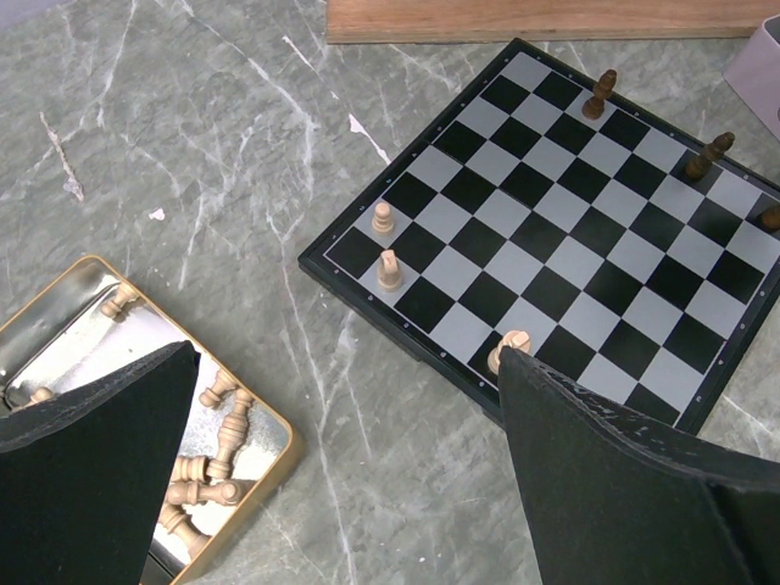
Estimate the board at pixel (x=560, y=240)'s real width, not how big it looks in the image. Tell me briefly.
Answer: Roughly 11.0 in.
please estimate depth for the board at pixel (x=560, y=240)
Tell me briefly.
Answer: About 15.1 in from the camera.
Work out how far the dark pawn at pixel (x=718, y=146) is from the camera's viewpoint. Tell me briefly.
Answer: Somewhere near 14.7 in.
